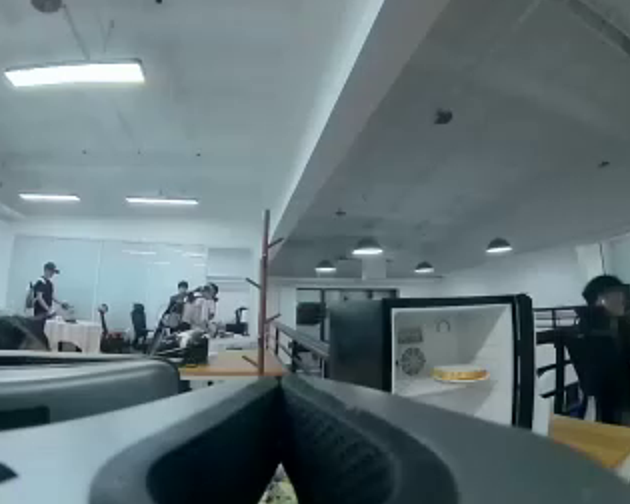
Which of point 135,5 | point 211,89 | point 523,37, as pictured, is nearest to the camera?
point 135,5

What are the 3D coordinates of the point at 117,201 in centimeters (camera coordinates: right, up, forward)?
(-375.9, 94.5, 497.2)

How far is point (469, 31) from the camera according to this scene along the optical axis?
6.762 ft

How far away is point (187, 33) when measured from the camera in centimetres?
208.0

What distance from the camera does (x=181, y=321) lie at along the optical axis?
3.525 metres

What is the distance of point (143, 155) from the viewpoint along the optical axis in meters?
3.919

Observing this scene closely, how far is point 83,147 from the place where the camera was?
3.520m

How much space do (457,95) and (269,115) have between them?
2.110m

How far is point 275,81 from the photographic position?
276.6 centimetres

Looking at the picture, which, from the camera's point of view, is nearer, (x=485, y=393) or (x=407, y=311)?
(x=407, y=311)

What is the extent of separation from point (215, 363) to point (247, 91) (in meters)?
2.662

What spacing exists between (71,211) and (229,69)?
4597 mm

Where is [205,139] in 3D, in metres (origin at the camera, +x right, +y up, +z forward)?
(-1.456, 1.511, 3.686)

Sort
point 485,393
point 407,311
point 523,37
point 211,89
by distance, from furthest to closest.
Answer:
1. point 211,89
2. point 523,37
3. point 485,393
4. point 407,311

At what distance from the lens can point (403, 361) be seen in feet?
2.699

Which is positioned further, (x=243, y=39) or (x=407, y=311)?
(x=243, y=39)

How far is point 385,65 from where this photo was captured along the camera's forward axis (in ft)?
3.416

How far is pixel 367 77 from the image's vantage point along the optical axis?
1.117 meters

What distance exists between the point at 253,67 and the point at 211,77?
1.507 feet

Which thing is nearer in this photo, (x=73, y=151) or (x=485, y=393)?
(x=485, y=393)

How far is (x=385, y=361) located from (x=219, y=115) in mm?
3470

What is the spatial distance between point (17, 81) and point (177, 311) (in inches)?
119.41

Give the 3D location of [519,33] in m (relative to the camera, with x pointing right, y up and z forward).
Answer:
(1.809, 1.829, 1.989)
